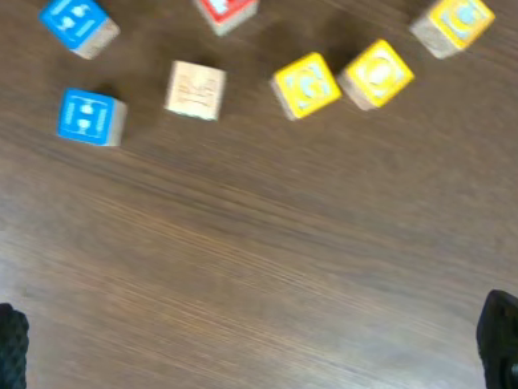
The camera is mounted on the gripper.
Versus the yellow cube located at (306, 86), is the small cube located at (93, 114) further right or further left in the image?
Left
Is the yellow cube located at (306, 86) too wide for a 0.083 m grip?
No
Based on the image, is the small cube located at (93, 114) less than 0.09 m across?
Yes
